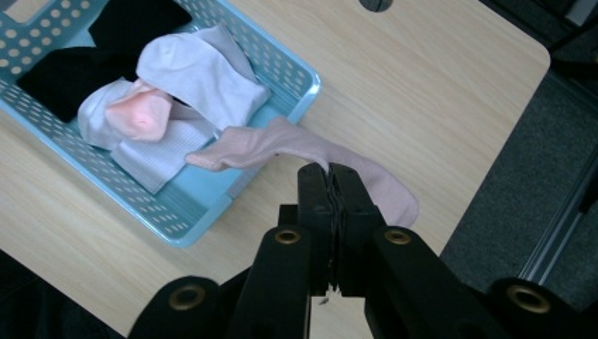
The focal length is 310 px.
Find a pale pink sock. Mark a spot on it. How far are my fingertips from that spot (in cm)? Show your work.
Where the fingertips would meet: at (322, 187), depth ≈ 11.2 cm
Pale pink sock: at (137, 113), depth ≈ 33.7 cm
Forward = object depth − fingertip depth = 33.7 − 11.2 = 22.5 cm
Right of the fingertips ≈ -18.6 cm
Down from the fingertips ≈ -6.8 cm
Distance = √(forward² + right² + down²) = √(22.5² + (-18.6)² + (-6.8)²) = 30.0 cm
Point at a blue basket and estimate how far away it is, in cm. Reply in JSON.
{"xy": [177, 212], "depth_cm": 34.6}
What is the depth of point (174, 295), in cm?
5.6
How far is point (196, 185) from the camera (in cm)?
35.4
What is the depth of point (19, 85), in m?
0.34
